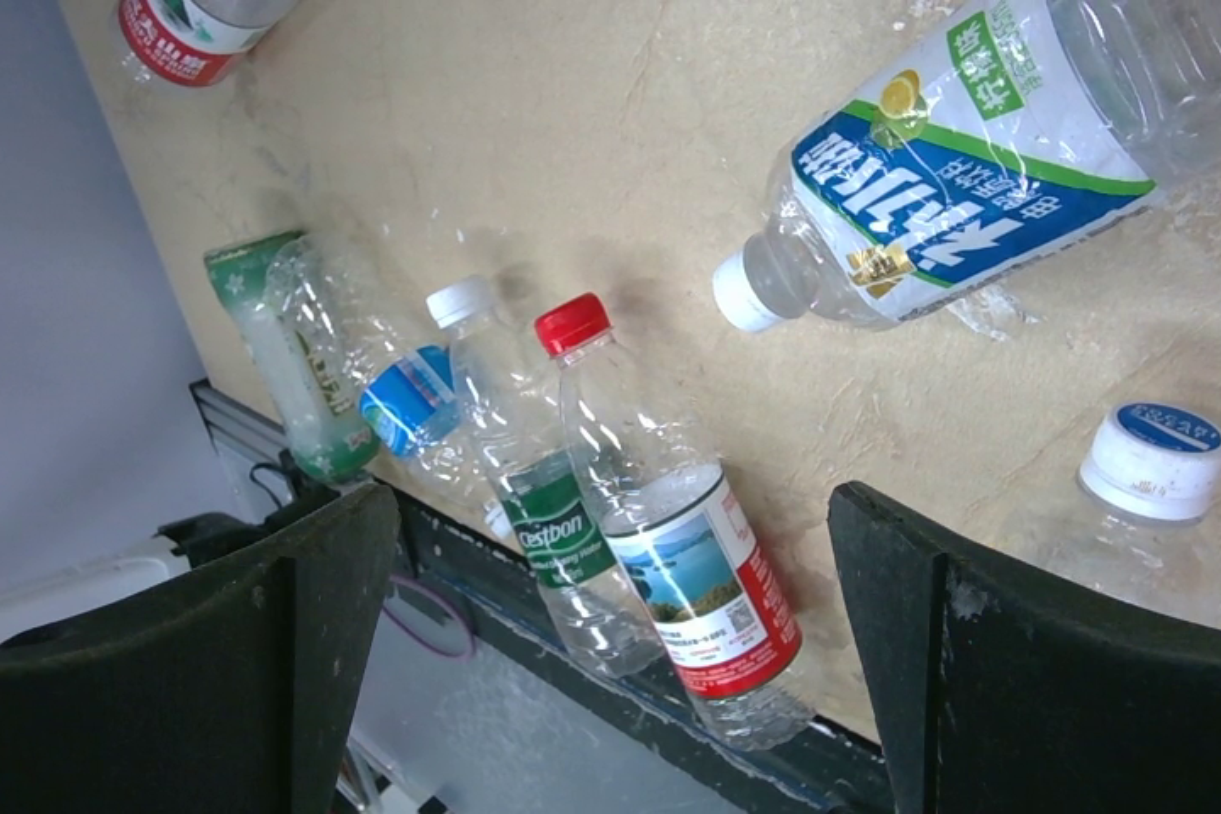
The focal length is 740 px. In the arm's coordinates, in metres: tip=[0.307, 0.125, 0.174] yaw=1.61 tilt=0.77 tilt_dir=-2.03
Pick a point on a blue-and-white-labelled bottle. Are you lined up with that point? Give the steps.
Blue-and-white-labelled bottle: pixel (972, 170)
Spot straight below the gripper: (841, 326)
Error right in the image ≈ 0.028 m
Error up in the image ≈ 0.052 m
Image right, in the arm's axes = (cos(yaw), sin(yaw)) = (cos(1.61), sin(1.61)) = (-0.039, 0.999)
Image up, in the arm's axes = (-sin(yaw), cos(yaw)) = (-0.999, -0.039)
Move = error right · image right + error up · image up = 0.028 · (-0.039, 0.999) + 0.052 · (-0.999, -0.039) = (-0.053, 0.026) m
Goal = tip + move = (0.307, 0.125) + (-0.053, 0.026) = (0.254, 0.151) m
Length of the move = √((-0.053)² + 0.026²) = 0.059 m
Lined up (within 0.02 m)? 0.059 ≥ 0.02, so no
